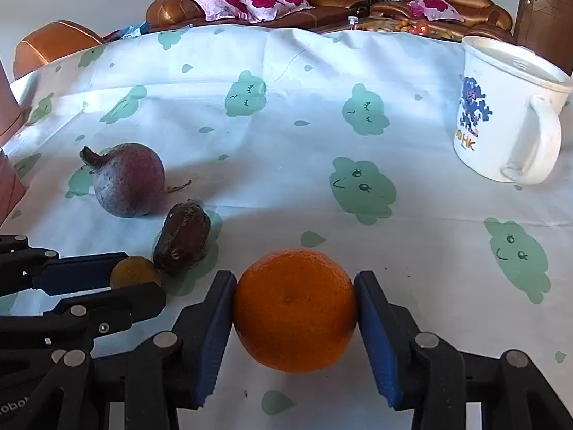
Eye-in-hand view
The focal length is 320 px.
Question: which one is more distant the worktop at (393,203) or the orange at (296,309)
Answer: My answer is the worktop.

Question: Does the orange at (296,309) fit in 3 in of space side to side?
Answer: Yes.

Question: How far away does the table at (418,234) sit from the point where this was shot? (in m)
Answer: It's about 0.18 m away.

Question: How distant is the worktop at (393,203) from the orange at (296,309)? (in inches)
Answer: Roughly 5 in in a straight line.

